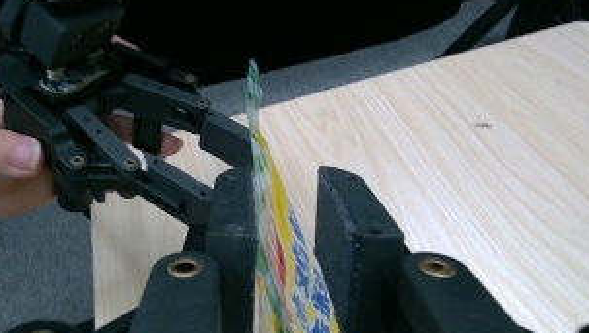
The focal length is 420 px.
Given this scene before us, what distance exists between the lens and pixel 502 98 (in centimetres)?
45.1

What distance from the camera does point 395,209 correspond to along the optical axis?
0.365 m

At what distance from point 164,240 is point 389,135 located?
235 mm

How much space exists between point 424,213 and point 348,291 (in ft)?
0.976

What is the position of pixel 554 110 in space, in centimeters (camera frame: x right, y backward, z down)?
(25.0, -43.8, -5.4)

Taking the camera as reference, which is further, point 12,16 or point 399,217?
point 399,217

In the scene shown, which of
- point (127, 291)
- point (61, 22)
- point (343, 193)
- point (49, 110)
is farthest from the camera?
point (127, 291)

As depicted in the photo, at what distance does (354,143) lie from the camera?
0.419m

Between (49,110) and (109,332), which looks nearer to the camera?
(109,332)

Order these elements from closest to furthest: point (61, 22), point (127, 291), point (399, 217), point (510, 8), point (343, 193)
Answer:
point (343, 193) < point (61, 22) < point (127, 291) < point (399, 217) < point (510, 8)

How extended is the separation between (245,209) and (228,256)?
0.040 ft

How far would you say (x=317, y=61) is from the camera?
55.59 inches

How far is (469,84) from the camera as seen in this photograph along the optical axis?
469 mm

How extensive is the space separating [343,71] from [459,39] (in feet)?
1.159

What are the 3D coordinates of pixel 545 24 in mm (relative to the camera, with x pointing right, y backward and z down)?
(739, -1343, -421)

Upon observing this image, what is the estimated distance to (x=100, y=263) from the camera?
0.337m

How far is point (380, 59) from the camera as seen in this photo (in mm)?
1419

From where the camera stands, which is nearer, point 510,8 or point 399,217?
point 399,217

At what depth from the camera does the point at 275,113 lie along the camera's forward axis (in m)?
0.451

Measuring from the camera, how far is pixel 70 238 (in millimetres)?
1073

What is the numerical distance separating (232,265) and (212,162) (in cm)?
34.4

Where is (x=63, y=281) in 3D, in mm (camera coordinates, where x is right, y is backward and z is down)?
(-577, -992, 287)

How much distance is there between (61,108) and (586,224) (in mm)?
378
